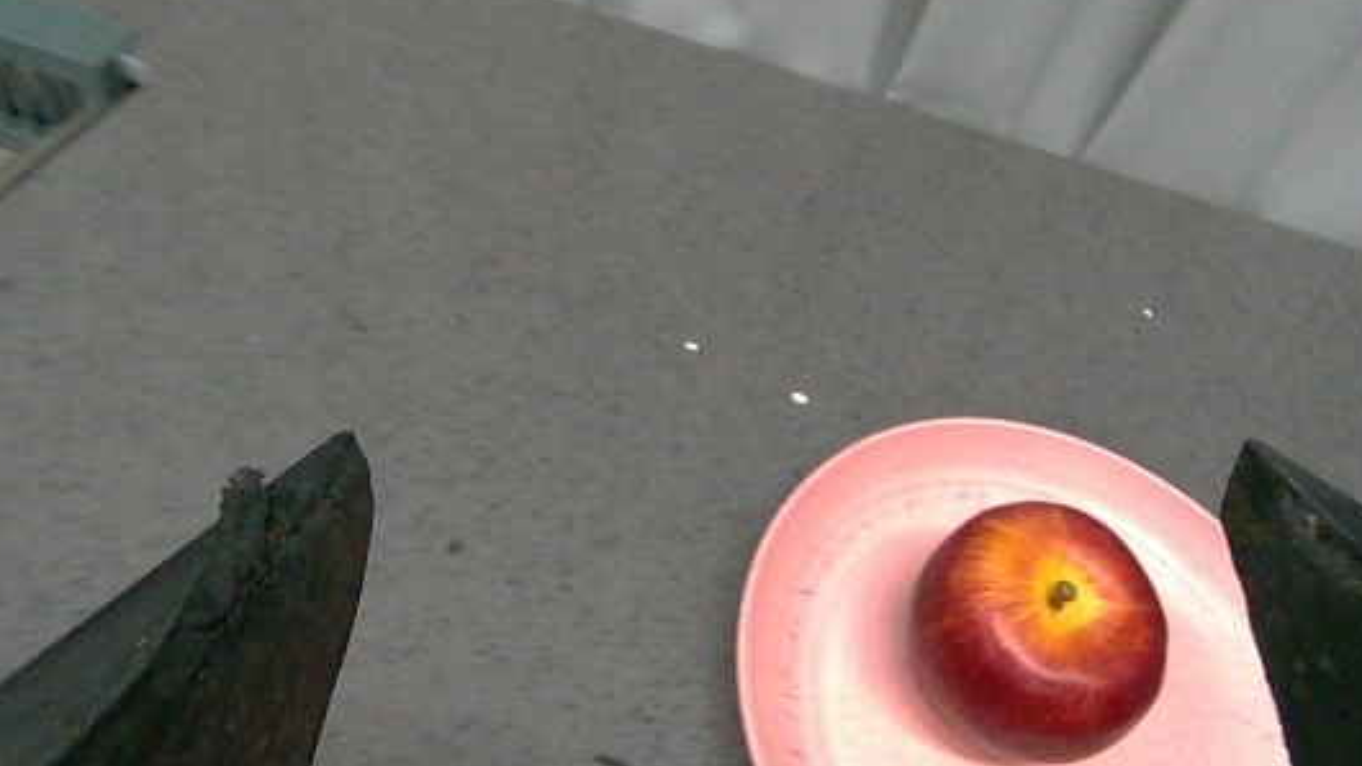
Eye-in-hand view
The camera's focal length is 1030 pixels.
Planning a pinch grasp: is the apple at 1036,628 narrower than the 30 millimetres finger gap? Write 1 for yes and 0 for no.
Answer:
0
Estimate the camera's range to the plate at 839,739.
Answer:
344 millimetres.
